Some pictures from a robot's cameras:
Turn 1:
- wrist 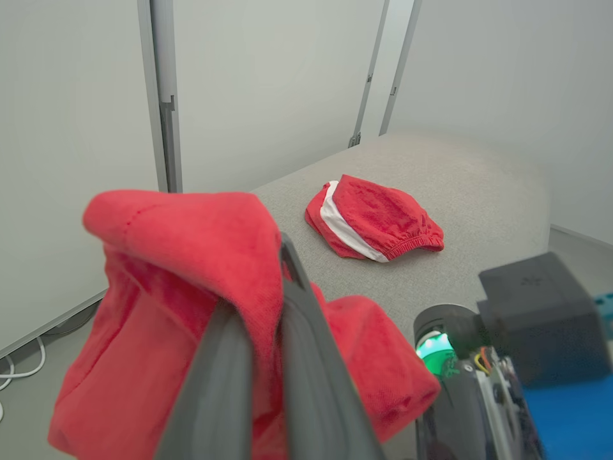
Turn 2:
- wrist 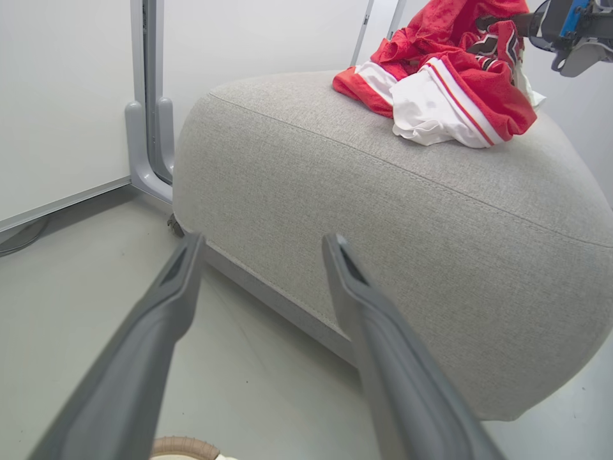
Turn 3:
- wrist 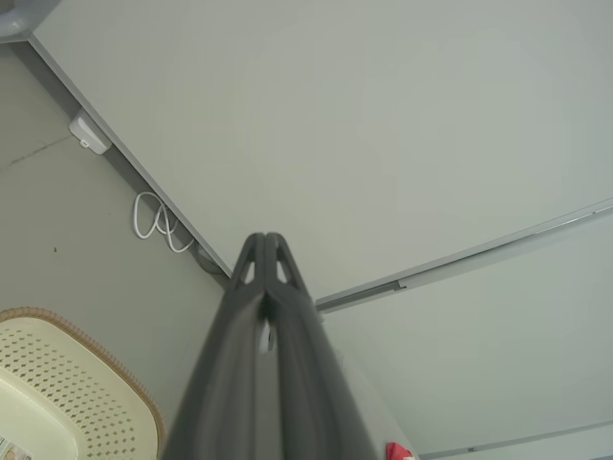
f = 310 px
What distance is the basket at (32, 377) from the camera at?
38.8 cm.

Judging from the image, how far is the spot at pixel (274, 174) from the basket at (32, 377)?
57.3 cm.

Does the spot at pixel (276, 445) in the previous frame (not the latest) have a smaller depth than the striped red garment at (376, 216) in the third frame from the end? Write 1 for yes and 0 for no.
1

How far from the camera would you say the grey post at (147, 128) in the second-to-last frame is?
65.8 cm.

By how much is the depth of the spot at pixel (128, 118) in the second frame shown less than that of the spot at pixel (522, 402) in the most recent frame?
68.6 cm.

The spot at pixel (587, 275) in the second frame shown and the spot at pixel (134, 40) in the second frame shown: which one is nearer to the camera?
The spot at pixel (587, 275) in the second frame shown.

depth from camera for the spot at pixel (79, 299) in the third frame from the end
66.1 cm.

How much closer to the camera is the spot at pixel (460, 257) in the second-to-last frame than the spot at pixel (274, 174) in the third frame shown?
43.6 cm.

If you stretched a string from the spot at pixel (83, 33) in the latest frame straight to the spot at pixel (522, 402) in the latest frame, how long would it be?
182.0 cm.

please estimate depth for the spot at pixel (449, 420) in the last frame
137.3 cm.

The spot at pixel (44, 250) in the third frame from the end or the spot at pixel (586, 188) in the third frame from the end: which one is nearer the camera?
The spot at pixel (44, 250) in the third frame from the end.

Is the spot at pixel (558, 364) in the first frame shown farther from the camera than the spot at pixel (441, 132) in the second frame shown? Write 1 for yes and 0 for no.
0

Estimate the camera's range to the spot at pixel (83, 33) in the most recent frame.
54.9 cm.

